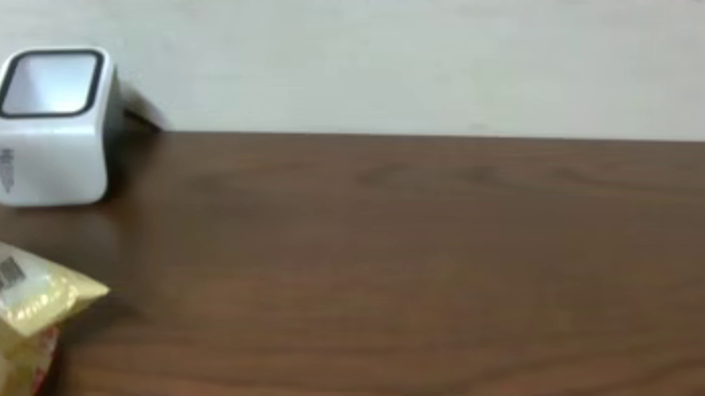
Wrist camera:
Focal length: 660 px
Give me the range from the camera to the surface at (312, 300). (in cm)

38.6 centimeters.

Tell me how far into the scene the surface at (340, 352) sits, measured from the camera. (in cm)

34.6 centimeters.

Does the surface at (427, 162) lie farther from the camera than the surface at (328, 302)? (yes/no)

Yes.

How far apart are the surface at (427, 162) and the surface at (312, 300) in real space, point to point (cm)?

20.6 centimeters.

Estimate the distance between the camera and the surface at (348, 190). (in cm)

50.7 centimeters.

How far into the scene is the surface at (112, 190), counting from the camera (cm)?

50.9 centimeters.

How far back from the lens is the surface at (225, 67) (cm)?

58.1 centimeters.

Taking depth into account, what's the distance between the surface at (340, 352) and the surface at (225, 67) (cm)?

32.2 centimeters.

